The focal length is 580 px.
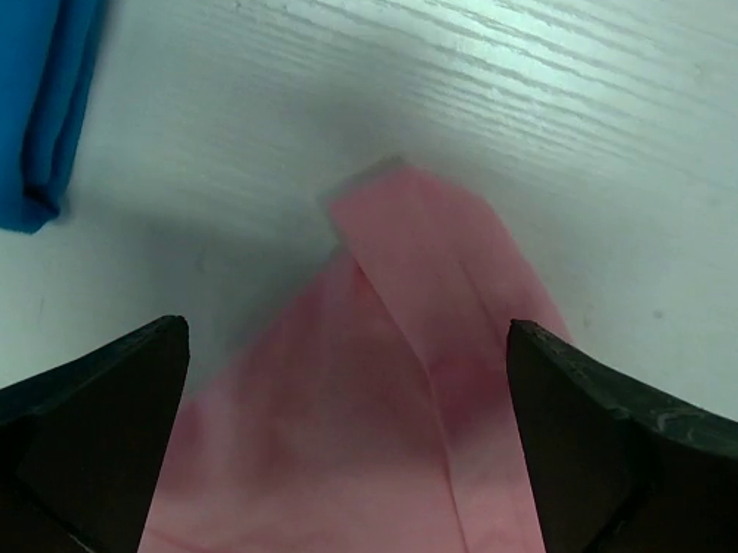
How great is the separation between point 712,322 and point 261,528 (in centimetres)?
15.3

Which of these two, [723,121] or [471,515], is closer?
[723,121]

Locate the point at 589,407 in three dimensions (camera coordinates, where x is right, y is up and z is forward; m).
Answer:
(0.035, -0.021, 0.093)

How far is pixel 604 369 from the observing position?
106 millimetres

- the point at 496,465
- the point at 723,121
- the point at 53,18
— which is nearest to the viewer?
the point at 53,18

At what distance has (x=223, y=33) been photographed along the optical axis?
140 millimetres

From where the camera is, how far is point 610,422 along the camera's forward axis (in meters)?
0.086

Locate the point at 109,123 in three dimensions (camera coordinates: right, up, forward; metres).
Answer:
(-0.067, 0.040, 0.148)

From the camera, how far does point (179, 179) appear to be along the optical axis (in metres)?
0.153

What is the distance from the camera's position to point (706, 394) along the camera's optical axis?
6.75 inches

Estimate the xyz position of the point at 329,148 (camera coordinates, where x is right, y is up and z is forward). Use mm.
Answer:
(-10, 33, 149)

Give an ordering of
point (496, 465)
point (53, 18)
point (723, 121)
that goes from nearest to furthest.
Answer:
point (53, 18)
point (723, 121)
point (496, 465)

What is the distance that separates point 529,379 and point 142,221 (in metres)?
0.108

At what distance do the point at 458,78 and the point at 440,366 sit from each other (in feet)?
0.262

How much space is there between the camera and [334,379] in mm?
172

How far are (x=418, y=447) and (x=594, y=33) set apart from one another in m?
0.125

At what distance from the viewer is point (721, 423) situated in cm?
8.2

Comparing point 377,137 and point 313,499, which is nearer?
point 377,137

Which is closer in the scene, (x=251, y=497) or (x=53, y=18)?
(x=53, y=18)

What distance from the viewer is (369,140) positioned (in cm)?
14.8

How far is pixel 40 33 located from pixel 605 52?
128 millimetres

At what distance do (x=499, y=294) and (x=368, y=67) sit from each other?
0.070 meters

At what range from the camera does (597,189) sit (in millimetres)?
151
